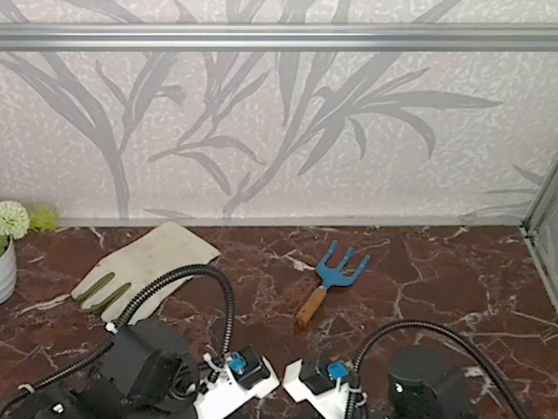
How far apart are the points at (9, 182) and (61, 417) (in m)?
0.775
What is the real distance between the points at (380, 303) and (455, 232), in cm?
24.8
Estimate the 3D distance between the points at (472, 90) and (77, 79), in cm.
66.1
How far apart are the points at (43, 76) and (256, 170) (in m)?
0.415
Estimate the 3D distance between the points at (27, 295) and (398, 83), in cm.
73.2
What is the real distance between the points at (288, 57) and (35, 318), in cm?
60.3
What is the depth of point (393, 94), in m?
1.078
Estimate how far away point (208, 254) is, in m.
1.184
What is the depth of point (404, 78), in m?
1.060
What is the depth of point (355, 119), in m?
1.119
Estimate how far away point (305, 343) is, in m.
1.064
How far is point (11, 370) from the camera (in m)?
1.035
